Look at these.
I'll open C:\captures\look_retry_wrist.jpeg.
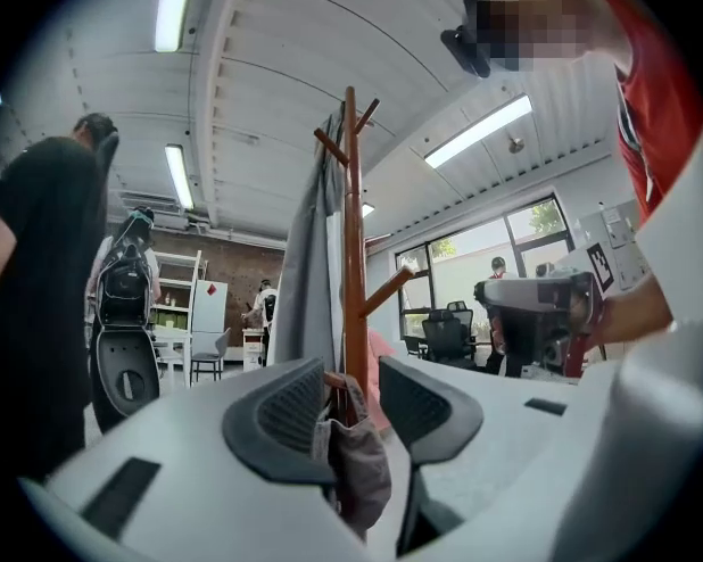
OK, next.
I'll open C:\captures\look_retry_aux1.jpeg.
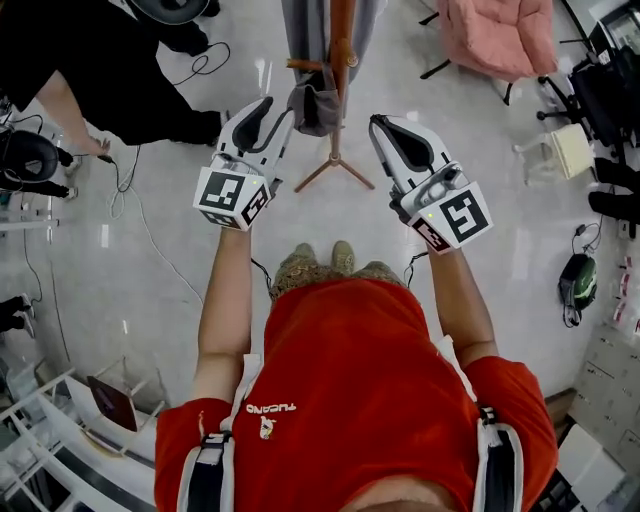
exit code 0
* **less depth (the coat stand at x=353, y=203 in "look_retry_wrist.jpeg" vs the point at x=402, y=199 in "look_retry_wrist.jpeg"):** The coat stand at x=353, y=203 in "look_retry_wrist.jpeg"
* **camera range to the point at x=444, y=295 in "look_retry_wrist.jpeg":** 10.9 feet
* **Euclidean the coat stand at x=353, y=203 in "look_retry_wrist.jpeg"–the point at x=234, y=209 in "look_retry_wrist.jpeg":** 11.4 feet
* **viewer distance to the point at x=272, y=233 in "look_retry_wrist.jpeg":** 12.3 feet
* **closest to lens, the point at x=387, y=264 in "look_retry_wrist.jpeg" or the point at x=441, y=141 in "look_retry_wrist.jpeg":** The point at x=441, y=141 in "look_retry_wrist.jpeg"
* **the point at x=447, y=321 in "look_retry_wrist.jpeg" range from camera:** 7.2 feet
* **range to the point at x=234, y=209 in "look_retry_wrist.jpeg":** 8.9 feet
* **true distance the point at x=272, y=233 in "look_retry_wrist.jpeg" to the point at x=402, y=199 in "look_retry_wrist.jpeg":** 9.6 feet
